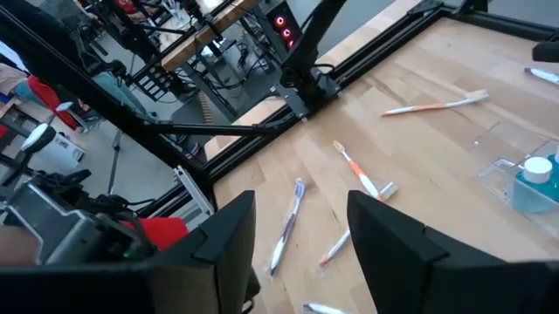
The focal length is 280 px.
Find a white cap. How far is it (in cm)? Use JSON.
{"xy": [538, 166], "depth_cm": 31.4}
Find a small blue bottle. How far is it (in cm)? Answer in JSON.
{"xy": [534, 184], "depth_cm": 32.3}
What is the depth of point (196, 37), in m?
1.717
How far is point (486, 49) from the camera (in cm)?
55.4
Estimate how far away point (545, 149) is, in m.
0.399
